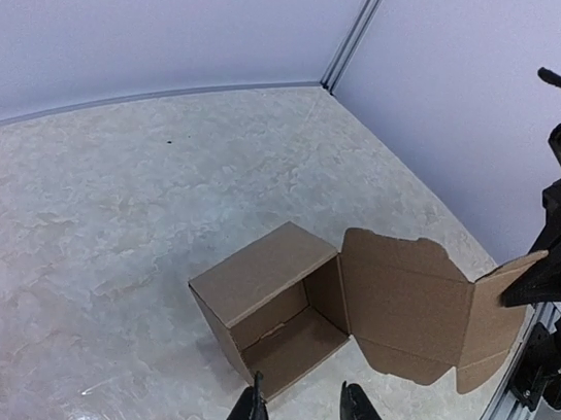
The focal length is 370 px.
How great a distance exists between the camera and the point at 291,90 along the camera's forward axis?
784 millimetres

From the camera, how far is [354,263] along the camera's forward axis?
0.907 ft

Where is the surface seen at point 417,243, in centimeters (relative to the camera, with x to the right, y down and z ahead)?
(9.2, 2.2, 23.4)

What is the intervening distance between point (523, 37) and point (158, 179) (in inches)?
27.14

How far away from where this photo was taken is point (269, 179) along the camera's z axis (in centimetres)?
55.1

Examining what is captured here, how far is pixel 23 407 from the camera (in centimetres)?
23.3

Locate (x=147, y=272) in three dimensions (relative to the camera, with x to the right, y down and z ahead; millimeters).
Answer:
(-145, 67, 377)

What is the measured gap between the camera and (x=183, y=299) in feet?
1.216

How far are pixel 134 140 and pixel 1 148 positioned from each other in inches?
7.99

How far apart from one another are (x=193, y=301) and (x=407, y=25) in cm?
72.8

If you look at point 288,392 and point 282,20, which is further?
point 282,20

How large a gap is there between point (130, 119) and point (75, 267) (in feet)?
0.901

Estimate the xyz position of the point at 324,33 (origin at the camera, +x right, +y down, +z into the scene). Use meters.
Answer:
(0.097, -0.409, 0.771)

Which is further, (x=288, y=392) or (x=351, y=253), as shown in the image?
(x=288, y=392)

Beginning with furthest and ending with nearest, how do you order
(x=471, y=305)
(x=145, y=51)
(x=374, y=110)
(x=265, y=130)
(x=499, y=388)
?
(x=374, y=110) → (x=265, y=130) → (x=145, y=51) → (x=499, y=388) → (x=471, y=305)

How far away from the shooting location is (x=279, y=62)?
2.523 feet

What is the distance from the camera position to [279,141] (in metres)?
0.630

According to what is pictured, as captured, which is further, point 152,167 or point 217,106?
point 217,106

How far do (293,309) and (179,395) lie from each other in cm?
13.8

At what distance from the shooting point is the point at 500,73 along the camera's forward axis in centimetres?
59.1

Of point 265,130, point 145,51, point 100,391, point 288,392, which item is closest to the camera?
point 100,391

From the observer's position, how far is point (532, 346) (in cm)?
48.6

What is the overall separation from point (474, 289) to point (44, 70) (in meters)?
0.607
